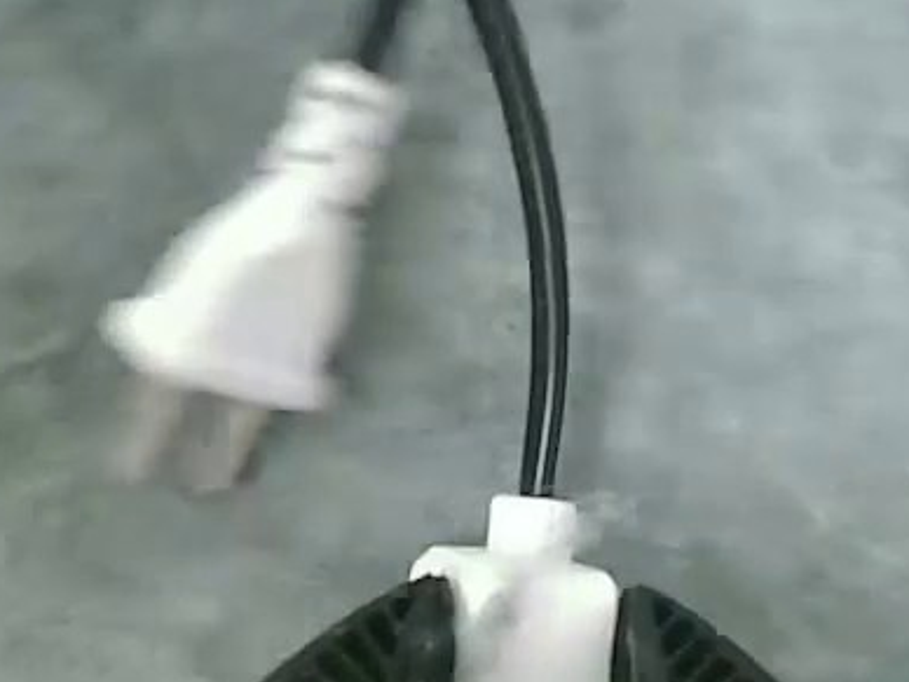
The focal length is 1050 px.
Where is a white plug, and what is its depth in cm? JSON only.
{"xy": [235, 319], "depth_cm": 13.4}
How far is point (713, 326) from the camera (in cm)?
13.7
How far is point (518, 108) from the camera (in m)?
0.134
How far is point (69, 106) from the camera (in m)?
0.133
